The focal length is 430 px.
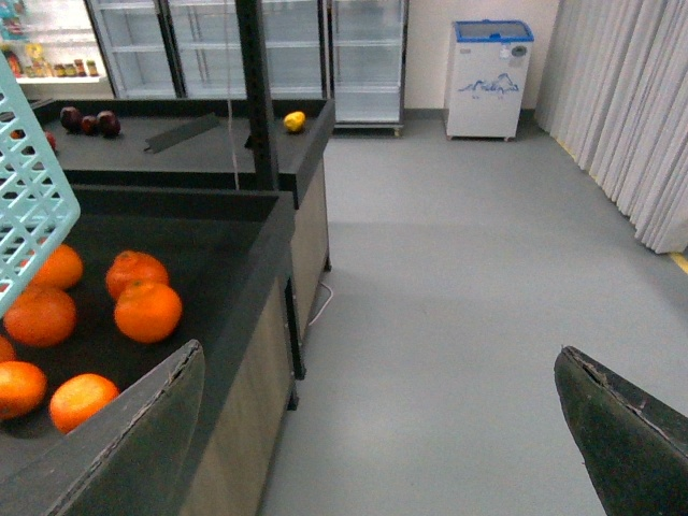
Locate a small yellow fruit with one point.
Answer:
(294, 122)

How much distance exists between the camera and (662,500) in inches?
2.78

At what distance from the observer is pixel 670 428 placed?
71 mm

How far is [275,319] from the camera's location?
972 millimetres

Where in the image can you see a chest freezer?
(487,77)

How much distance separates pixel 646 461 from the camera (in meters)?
0.073

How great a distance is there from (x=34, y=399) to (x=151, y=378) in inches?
21.82

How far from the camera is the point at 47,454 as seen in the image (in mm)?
64

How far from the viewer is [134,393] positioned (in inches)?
3.08

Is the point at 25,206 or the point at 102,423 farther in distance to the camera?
the point at 25,206

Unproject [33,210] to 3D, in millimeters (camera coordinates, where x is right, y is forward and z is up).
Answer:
(-276, 376, 47)

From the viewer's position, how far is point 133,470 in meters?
0.072

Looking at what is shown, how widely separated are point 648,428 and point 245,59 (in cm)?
94.1

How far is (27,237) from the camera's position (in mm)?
377

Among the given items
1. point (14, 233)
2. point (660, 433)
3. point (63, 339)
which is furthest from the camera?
point (63, 339)

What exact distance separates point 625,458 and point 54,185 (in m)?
0.457

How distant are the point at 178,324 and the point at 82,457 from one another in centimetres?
66.4

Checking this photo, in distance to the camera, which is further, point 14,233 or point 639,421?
point 14,233

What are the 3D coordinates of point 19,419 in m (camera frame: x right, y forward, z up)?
(-0.399, 0.522, -0.193)
